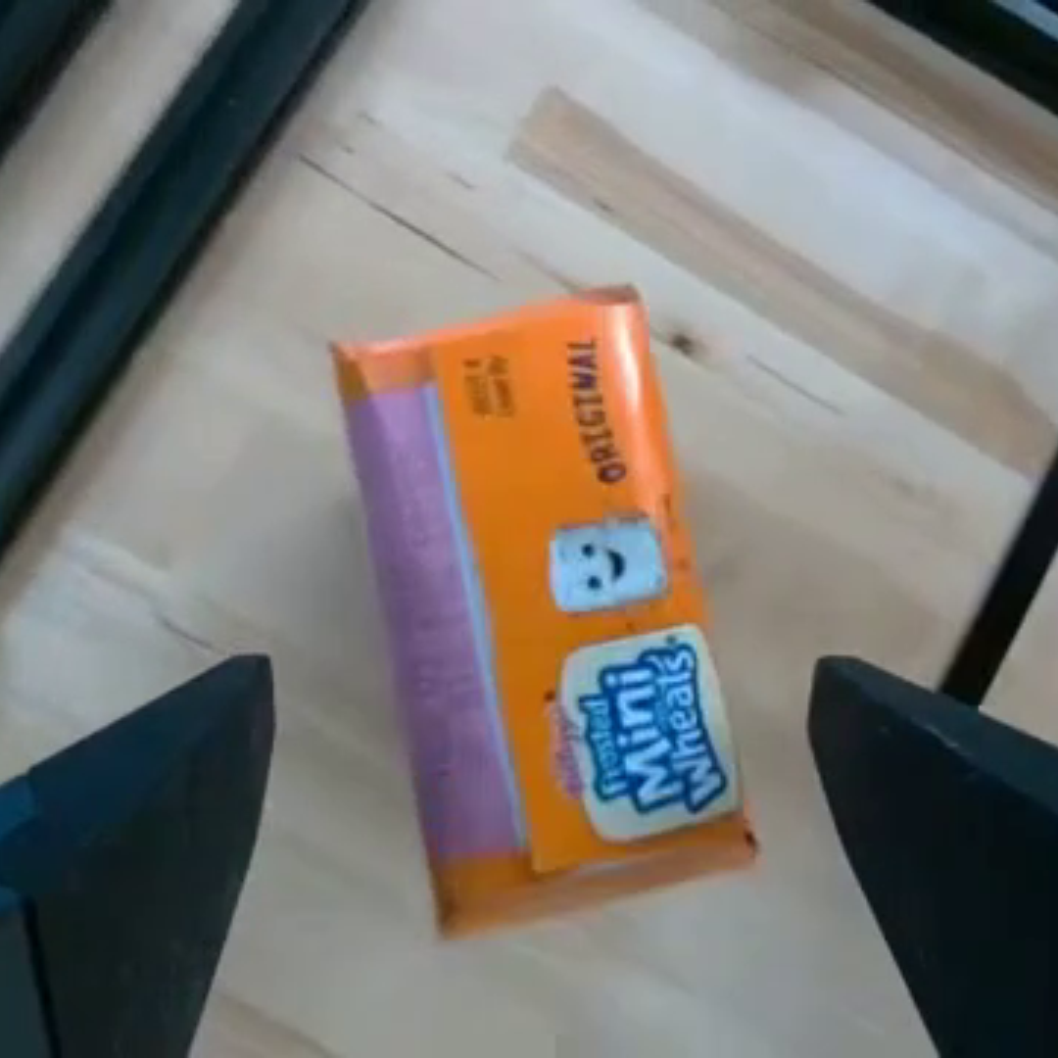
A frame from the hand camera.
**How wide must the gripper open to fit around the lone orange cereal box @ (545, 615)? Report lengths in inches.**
1.5 inches

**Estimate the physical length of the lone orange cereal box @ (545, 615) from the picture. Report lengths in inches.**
2.7 inches

